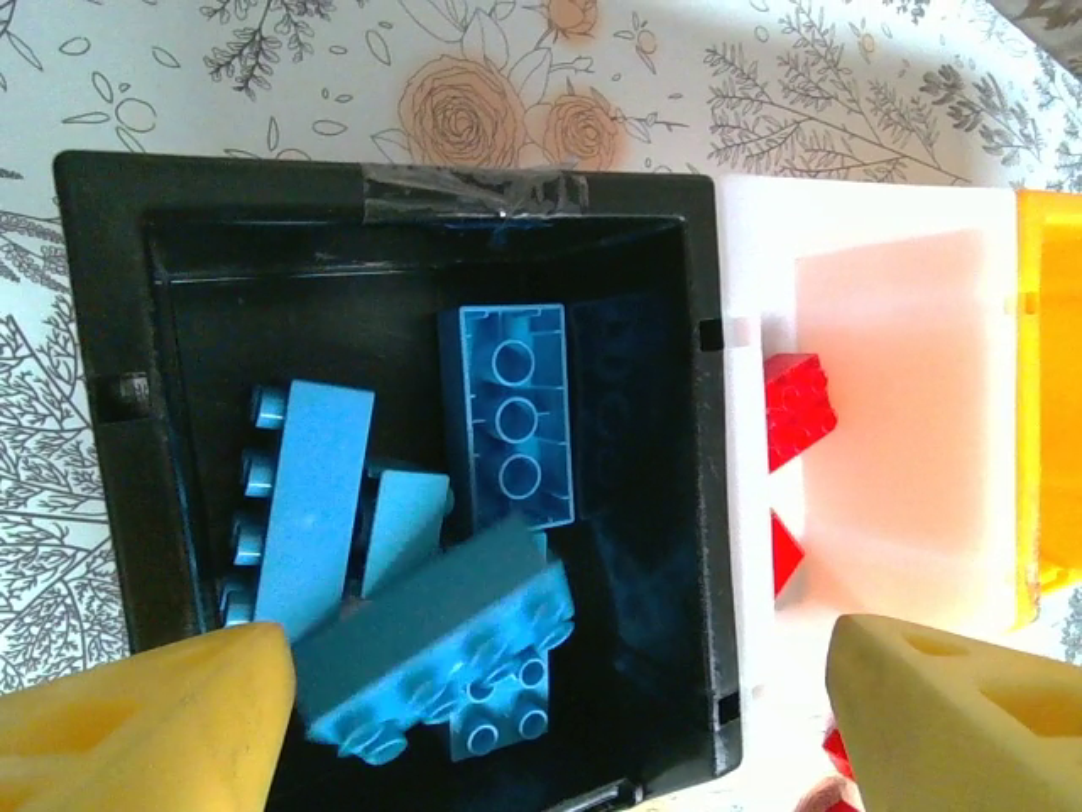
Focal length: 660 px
Prompt: Suppose I mirror this picture across its horizontal axis. Would the black bin at x=295, y=288 then appear on the right or left?
Response: Left.

Prompt: Would the black bin at x=295, y=288 be cut away before the middle if you cropped the photo bit by bit from its right side?
Response: No.

